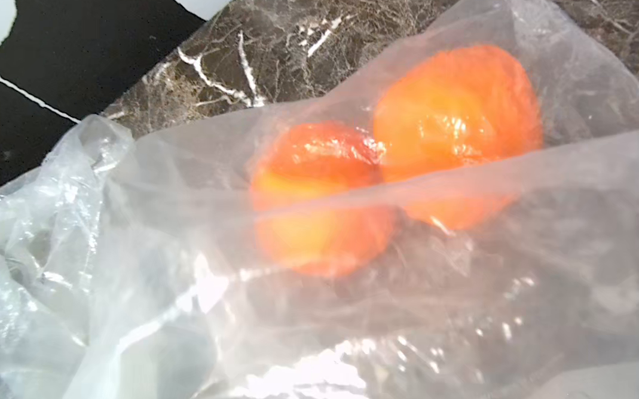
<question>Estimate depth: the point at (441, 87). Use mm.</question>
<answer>roughly 171mm</answer>
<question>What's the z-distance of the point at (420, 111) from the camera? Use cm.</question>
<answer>roughly 17.3cm</answer>
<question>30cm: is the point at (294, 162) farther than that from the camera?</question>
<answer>no</answer>
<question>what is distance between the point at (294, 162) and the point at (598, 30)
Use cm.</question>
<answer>roughly 18.6cm</answer>
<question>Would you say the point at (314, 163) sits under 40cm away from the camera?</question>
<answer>yes</answer>
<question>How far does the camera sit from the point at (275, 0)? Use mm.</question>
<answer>roughly 377mm</answer>
